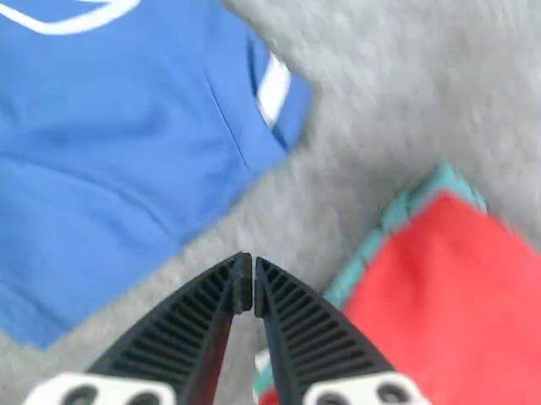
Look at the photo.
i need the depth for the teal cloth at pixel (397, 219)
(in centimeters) approx. 21.4 cm
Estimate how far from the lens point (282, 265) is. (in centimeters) approx. 24.2 cm
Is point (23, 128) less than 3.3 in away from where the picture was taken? no
